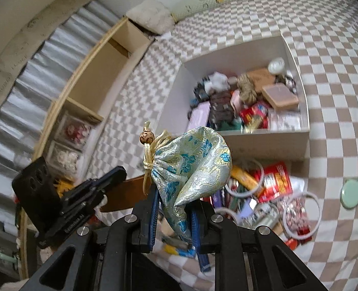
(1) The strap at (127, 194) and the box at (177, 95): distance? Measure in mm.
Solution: 300 millimeters
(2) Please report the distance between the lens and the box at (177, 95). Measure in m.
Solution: 0.41 meters
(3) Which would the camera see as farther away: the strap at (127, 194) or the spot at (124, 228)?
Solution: the strap at (127, 194)
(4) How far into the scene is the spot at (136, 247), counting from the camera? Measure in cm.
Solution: 6 centimeters
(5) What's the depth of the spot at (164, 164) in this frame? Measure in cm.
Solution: 10 centimeters
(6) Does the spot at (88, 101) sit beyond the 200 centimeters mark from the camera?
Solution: nope
